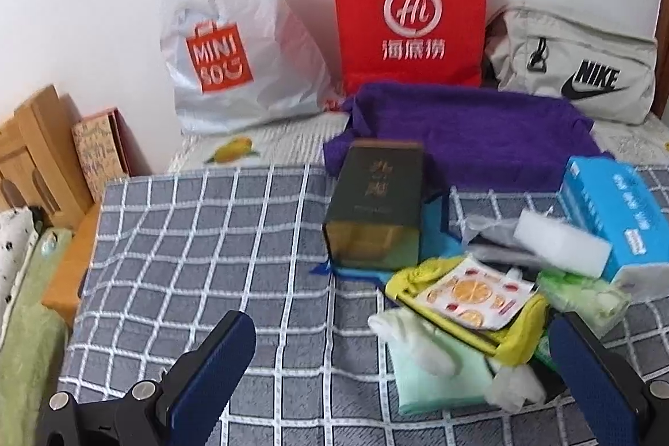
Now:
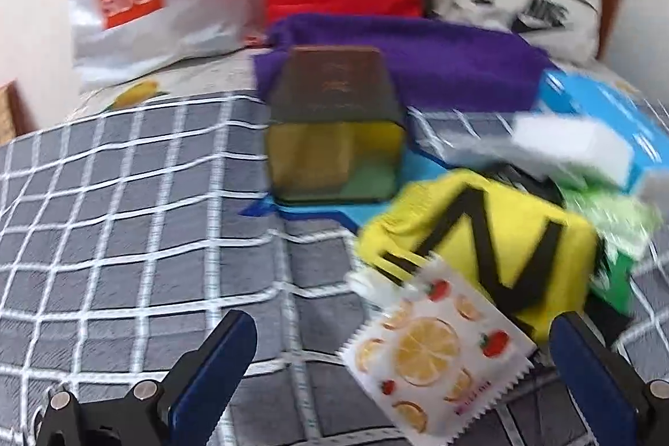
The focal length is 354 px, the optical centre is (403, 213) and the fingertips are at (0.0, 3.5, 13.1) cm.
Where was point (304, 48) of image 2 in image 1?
[361, 143]
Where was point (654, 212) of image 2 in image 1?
[640, 296]
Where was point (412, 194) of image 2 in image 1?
[426, 269]
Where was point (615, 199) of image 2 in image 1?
[589, 288]
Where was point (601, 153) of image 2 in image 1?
[573, 255]
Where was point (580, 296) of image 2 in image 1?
[527, 357]
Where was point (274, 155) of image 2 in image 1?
[332, 235]
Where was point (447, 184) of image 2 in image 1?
[452, 264]
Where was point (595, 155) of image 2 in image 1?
[567, 255]
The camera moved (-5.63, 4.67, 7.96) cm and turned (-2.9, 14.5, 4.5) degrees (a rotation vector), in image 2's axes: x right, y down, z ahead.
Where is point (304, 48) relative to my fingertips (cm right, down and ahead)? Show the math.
Same point in image 1: (361, 143)
Lens distortion: too large to triangulate
Depth by eye ≈ 24.7 cm
Right of the camera ≈ -7.7 cm
Down from the camera ≈ -12.8 cm
Offset = (right, down, depth) − fingertips = (-7.7, -12.8, 24.7) − (0.0, 3.5, 13.1) = (-7.7, -16.3, 11.6) cm
Between the fingers? no
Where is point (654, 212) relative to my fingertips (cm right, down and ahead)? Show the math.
Same point in image 1: (640, 296)
Lens distortion: too large to triangulate
Depth by eye ≈ 19.1 cm
Right of the camera ≈ 16.6 cm
Down from the camera ≈ -0.1 cm
Offset = (right, down, depth) − fingertips = (16.6, -0.1, 19.1) − (0.0, 3.5, 13.1) = (16.6, -3.6, 6.0) cm
Between the fingers? no
